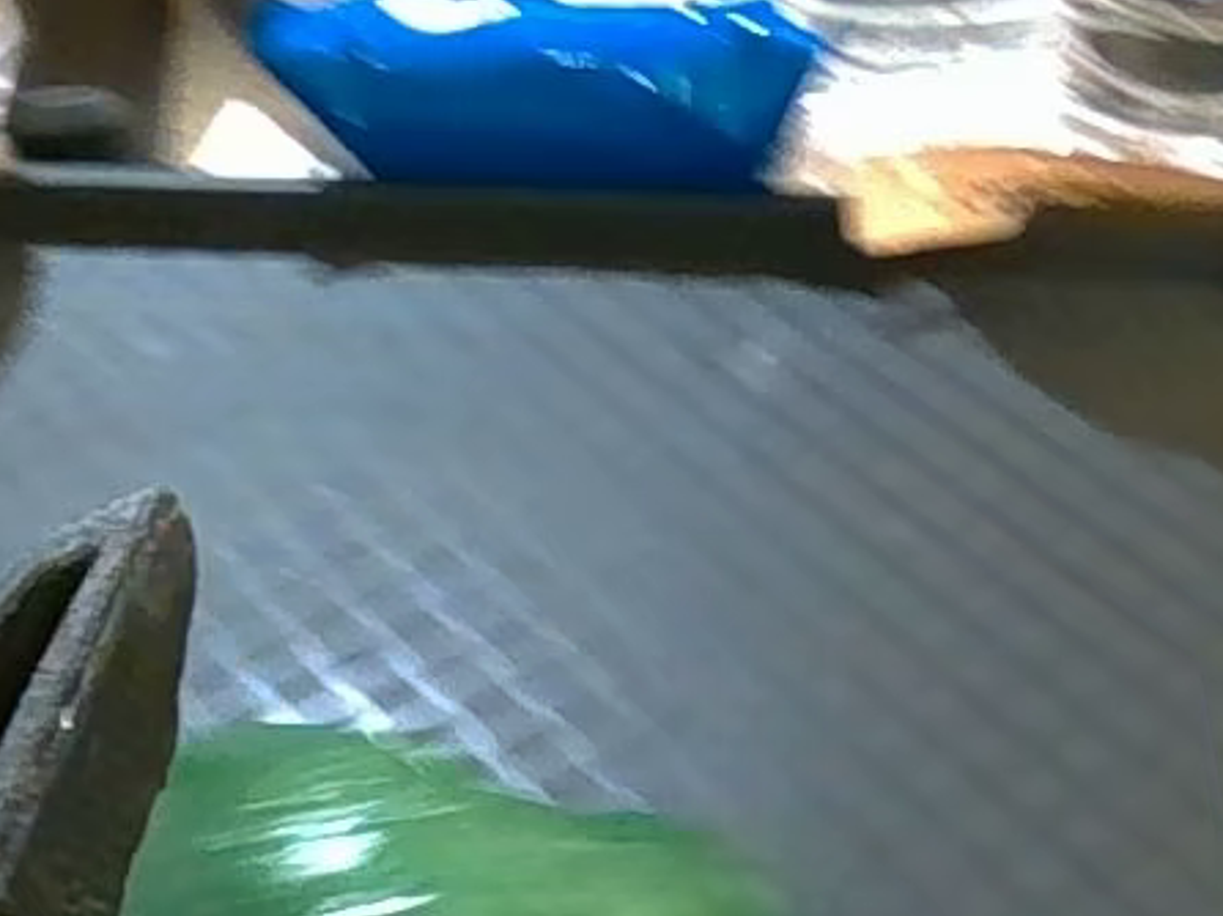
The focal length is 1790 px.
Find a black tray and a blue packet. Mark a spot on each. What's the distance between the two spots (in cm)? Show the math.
Black tray: at (1070, 580), depth ≈ 29.1 cm
Blue packet: at (558, 86), depth ≈ 34.9 cm
Offset across the image ≈ 13.1 cm
Depth offset = 34.9 − 29.1 = 5.8 cm
Straight-line distance = √(offset across the image² + depth offset²) = √(13.1² + 5.8²) = 14.3 cm
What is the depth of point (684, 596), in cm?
28.9
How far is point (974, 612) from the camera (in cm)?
28.6
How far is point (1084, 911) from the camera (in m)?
0.245
